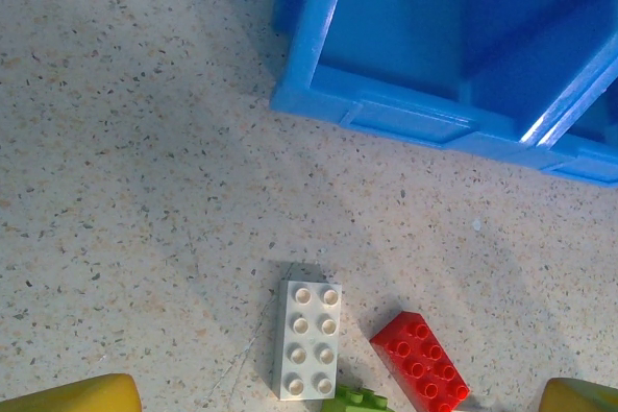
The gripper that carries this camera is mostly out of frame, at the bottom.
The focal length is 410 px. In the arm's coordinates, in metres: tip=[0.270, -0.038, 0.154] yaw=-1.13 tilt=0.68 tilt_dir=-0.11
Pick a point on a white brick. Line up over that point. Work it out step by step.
White brick: pixel (307, 339)
Going straight down, the gripper lands at: (238, 334)
Error right in the image ≈ 0.034 m
Error up in the image ≈ -0.002 m
Image right, in the arm's axes = (cos(yaw), sin(yaw)) = (cos(-1.13), sin(-1.13)) = (0.427, -0.904)
Image up, in the arm's axes = (-sin(yaw), cos(yaw)) = (0.904, 0.427)
Move = error right * image right + error up * image up = 0.034 * (0.427, -0.904) + (-0.002) * (0.904, 0.427) = (0.013, -0.032) m
Target = tip + move = (0.270, -0.038) + (0.013, -0.032) = (0.283, -0.070) m
Length of the move = sqrt(0.013^2 + (-0.032)^2) = 0.035 m
Already lined up (within 0.02 m)? 0.035 >= 0.02, so no
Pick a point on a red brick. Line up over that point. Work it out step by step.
Red brick: pixel (420, 366)
Going straight down, the gripper lands at: (238, 334)
Error right in the image ≈ 0.104 m
Error up in the image ≈ -0.020 m
Image right, in the arm's axes = (cos(yaw), sin(yaw)) = (cos(-1.13), sin(-1.13)) = (0.427, -0.904)
Image up, in the arm's axes = (-sin(yaw), cos(yaw)) = (0.904, 0.427)
Move = error right * image right + error up * image up = 0.104 * (0.427, -0.904) + (-0.020) * (0.904, 0.427) = (0.026, -0.103) m
Target = tip + move = (0.270, -0.038) + (0.026, -0.103) = (0.296, -0.141) m
Length of the move = sqrt(0.026^2 + (-0.103)^2) = 0.106 m
Already lined up (within 0.02 m)? 0.106 >= 0.02, so no
